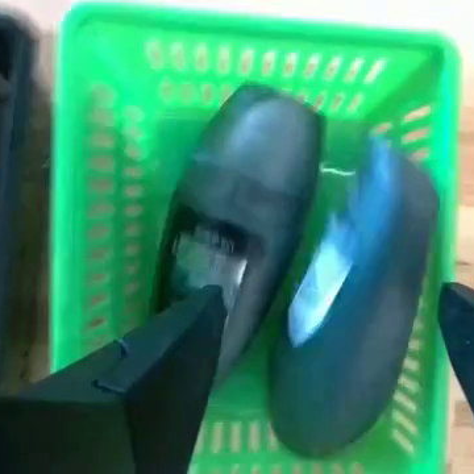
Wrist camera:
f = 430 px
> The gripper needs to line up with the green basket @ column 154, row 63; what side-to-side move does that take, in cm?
5.7 cm to the left
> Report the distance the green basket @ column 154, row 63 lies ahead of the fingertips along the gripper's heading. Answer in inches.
1.9 in
